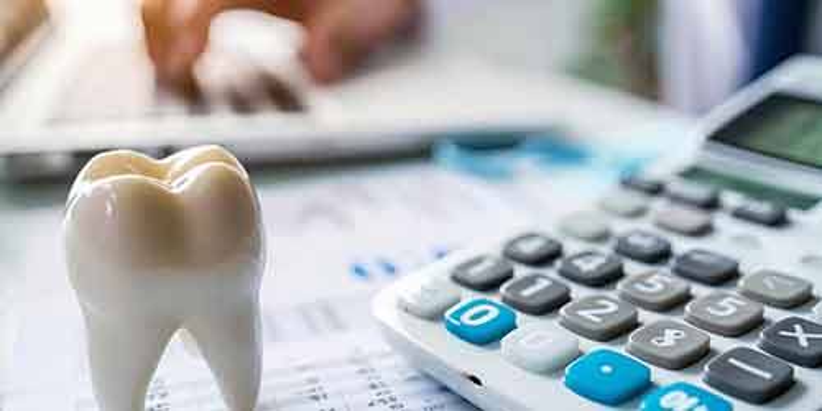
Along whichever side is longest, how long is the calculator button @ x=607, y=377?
I'd guess 1.4 centimeters.

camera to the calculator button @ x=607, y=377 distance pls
Roughly 25.3 centimeters.

